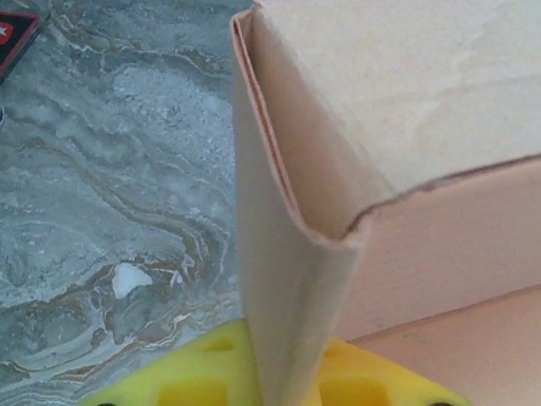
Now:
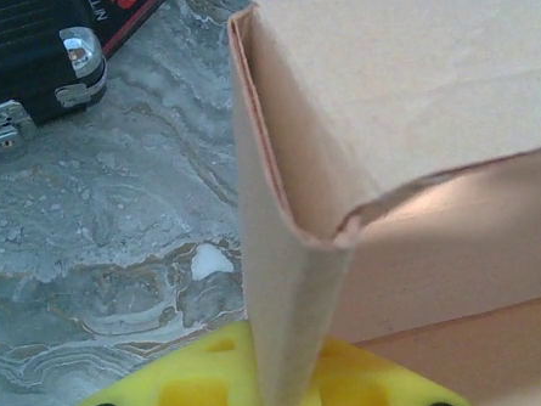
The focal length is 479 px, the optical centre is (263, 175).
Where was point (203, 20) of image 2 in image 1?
[82, 49]
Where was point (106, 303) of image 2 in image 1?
[35, 339]
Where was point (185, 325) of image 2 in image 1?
[116, 342]
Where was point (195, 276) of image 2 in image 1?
[118, 295]
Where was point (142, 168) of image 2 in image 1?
[47, 202]
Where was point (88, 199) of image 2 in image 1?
out of view
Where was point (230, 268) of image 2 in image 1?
[149, 280]
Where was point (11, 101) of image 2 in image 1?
out of view
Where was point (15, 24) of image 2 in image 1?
out of view
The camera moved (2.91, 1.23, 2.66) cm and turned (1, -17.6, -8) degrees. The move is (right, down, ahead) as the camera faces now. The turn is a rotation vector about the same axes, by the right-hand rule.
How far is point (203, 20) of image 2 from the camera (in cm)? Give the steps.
Match in image 1: (82, 49)
Lens distortion: small
With the camera's turn undone = (82, 49) rotated by (-1, 17.6, 8) degrees = (254, 52)
Shift in x = 254 - 203 = 51 px
Pixels from centre = 254 - 263 = -9 px
Depth = (focal length * move right - pixels from centre * move ahead) / shift = (479 * 2.91 - (-9) * 2.66) / 51 = (1393.89 - (-23.94)) / 51 = 1417.83 / 51 = 27.8 cm
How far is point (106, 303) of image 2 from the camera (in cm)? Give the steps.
Match in image 1: (35, 339)
Lens distortion: small
With the camera's turn undone = (35, 339) rotated by (-1, 17.6, 8) degrees = (177, 312)
Shift in x = 177 - 106 = 71 px
Pixels from centre = 177 - 263 = -86 px
Depth = (focal length * move right - pixels from centre * move ahead) / shift = (479 * 2.91 - (-86) * 2.66) / 71 = (1393.89 - (-228.76)) / 71 = 1622.65 / 71 = 22.9 cm
